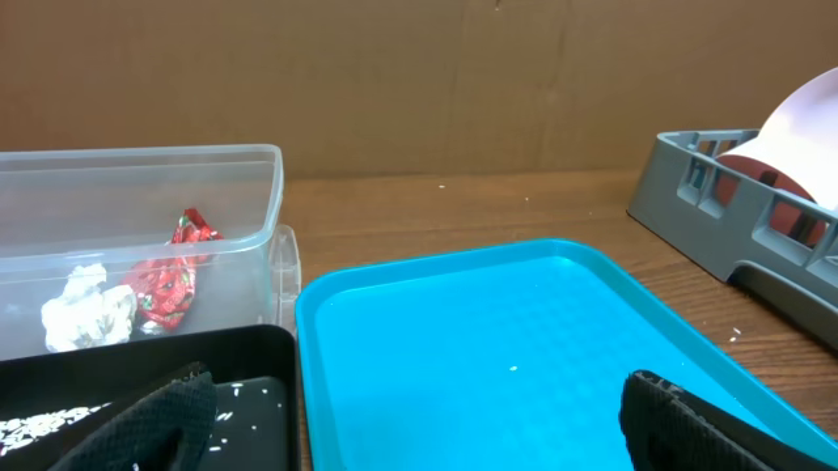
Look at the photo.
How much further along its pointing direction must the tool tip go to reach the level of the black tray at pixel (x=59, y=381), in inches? 4.8
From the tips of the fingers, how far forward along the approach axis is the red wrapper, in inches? 5.7
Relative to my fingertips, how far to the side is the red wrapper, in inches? left 6.1
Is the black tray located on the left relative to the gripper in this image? yes
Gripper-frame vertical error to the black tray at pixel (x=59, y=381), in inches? down 4.8
